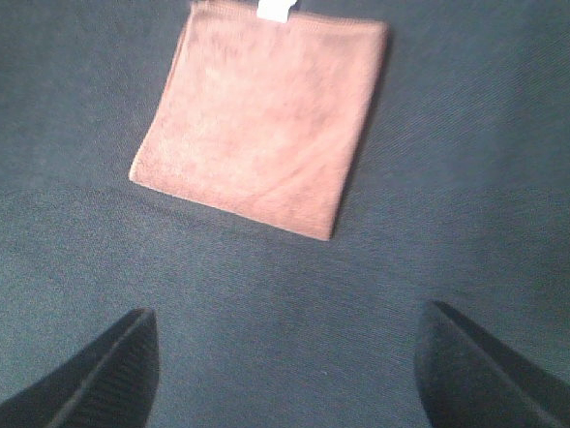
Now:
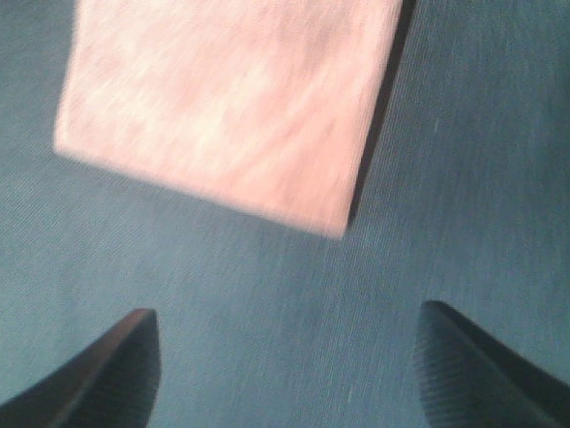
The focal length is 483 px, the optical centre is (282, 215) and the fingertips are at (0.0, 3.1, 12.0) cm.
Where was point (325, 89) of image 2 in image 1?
[321, 147]
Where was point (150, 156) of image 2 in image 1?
[198, 183]
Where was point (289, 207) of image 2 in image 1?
[292, 219]
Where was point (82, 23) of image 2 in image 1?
[165, 102]
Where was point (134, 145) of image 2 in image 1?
[187, 176]
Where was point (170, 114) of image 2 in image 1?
[217, 157]
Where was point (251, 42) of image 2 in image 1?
[277, 119]
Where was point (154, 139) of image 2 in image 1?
[203, 172]
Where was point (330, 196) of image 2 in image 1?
[320, 212]
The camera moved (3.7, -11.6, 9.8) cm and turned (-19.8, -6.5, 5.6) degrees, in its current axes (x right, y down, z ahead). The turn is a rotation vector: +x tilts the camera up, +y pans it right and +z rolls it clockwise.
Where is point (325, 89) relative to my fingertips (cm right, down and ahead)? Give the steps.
In image 1: (321, 147)
Lens distortion: small
Corrected for the turn = (321, 147) rotated by (19.8, 6.5, -5.6) degrees = (369, -50)
Shift in y = -50 - 89 = -139 px
Pixels from centre = -50 - 215 = -265 px
Depth = (focal length * move down - pixels from centre * move ahead) / shift = (483 * (-11.6) - (-265) * 9.8) / (-139) = (-5602.8 - (-2597)) / (-139) = -3005.8 / (-139) = 21.6 cm
Right of the camera = (x - centre x) * depth / focal length = (325 - 282) * 21.6 / 483 = 1.9 cm
Down from the camera = (y - centre y) * depth / focal length = (89 - 215) * 21.6 / 483 = -5.6 cm
From the fingertips = (right, down, depth) - fingertips = (1.9, -5.6, 21.6) - (0.0, 3.1, 12.0) = (1.9, -8.7, 9.6) cm
Between the fingers? no
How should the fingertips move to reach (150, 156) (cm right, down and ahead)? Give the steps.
In image 1: (198, 183)
Lens distortion: small
Corrected for the turn = (198, 183) rotated by (19.8, 6.5, -5.6) degrees = (238, 13)
Shift in y = 13 - 156 = -143 px
Pixels from centre = 13 - 215 = -202 px
Depth = (focal length * move down - pixels from centre * move ahead) / shift = (483 * (-11.6) - (-202) * 9.8) / (-143) = (-5602.8 - (-1979.6)) / (-143) = -3623.2 / (-143) = 25.3 cm
Right of the camera = (x - centre x) * depth / focal length = (150 - 282) * 25.3 / 483 = -6.9 cm
Down from the camera = (y - centre y) * depth / focal length = (156 - 215) * 25.3 / 483 = -3.1 cm
From the fingertips = (right, down, depth) - fingertips = (-6.9, -3.1, 25.3) - (0.0, 3.1, 12.0) = (-6.9, -6.2, 13.3) cm
Between the fingers? no
